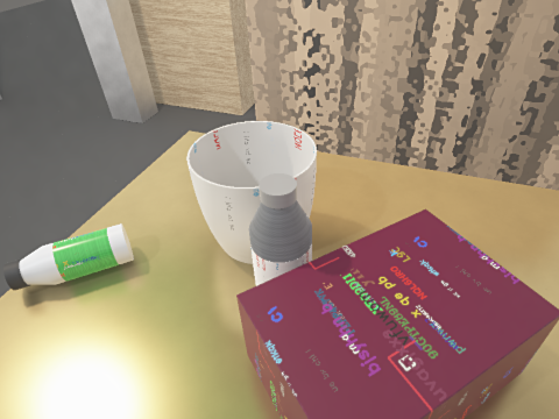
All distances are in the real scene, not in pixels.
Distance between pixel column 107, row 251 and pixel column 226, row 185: 6.0 inches
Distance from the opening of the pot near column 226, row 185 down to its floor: 4.6 inches
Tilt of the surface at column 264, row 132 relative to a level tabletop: 89 degrees
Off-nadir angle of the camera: 50 degrees
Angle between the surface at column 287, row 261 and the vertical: 0 degrees
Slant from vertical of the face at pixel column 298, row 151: 2 degrees
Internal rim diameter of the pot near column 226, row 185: 5.1 inches
